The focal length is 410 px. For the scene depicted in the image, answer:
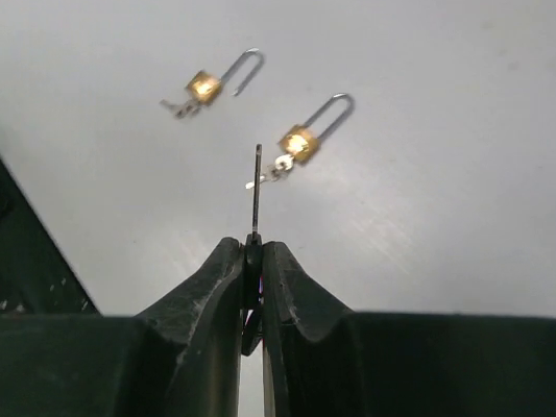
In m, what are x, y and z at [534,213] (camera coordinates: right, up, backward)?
(0.207, -0.004, -0.337)

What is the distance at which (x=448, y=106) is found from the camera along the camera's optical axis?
14.50 inches

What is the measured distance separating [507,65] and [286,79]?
200 millimetres

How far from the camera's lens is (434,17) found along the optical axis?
1.270 ft

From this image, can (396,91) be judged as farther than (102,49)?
No

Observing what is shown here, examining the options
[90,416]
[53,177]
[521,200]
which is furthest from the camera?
[53,177]

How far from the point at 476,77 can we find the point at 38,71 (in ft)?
1.595

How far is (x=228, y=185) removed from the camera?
0.397m

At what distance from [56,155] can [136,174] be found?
0.107 m

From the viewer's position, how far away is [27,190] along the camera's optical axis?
1.467ft

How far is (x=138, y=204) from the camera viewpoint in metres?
0.414

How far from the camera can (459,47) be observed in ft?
1.235

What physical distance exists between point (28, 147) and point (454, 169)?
45.5 centimetres

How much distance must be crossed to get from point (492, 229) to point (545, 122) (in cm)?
10.3

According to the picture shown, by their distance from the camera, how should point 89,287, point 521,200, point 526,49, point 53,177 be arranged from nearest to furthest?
point 521,200
point 526,49
point 89,287
point 53,177

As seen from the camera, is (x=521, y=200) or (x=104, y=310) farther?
(x=104, y=310)

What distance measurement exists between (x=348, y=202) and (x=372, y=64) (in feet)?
0.452

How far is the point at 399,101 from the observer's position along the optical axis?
1.242ft

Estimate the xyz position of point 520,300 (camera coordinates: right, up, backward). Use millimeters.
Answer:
(188, -72, -327)

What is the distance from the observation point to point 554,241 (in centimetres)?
33.0

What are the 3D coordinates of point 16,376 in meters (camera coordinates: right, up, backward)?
(-0.020, -0.013, -0.030)

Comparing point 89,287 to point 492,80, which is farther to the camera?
point 89,287

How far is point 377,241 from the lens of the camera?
0.358 metres
